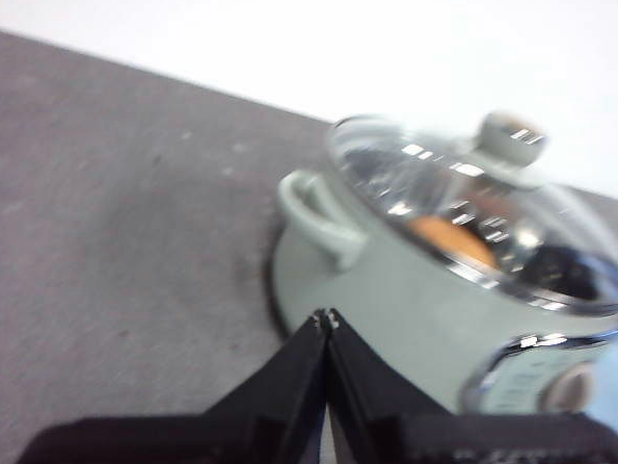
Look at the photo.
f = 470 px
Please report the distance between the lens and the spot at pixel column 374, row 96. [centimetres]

Around 81.1cm

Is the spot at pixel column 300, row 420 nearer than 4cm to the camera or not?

No

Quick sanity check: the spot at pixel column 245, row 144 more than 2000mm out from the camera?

No

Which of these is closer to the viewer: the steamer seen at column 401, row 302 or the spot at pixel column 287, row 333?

The steamer seen at column 401, row 302

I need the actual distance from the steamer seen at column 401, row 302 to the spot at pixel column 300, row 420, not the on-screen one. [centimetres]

Around 18.5cm

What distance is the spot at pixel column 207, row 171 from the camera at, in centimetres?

Around 53.6cm

